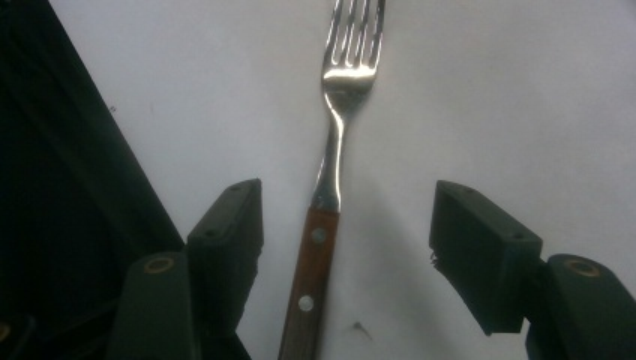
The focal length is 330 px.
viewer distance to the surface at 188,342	4.9 centimetres
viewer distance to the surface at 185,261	6.7 centimetres
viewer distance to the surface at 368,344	13.4 centimetres
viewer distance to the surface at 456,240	8.5 centimetres
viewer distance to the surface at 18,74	21.3 centimetres
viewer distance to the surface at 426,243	13.6 centimetres
